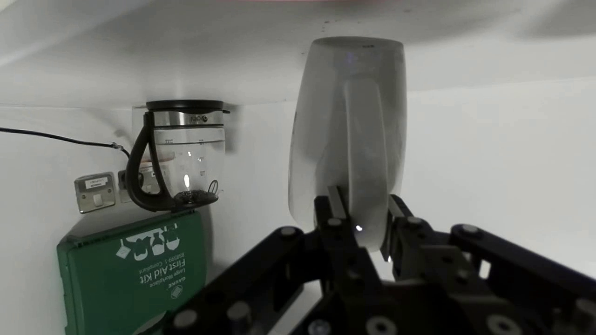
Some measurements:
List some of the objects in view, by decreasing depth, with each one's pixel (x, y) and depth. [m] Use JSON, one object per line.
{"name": "metal wall switch", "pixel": [93, 192], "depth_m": 0.777}
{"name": "green first aid kit", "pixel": [120, 281], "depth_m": 0.731}
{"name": "glass coffee carafe", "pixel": [185, 140], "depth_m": 0.672}

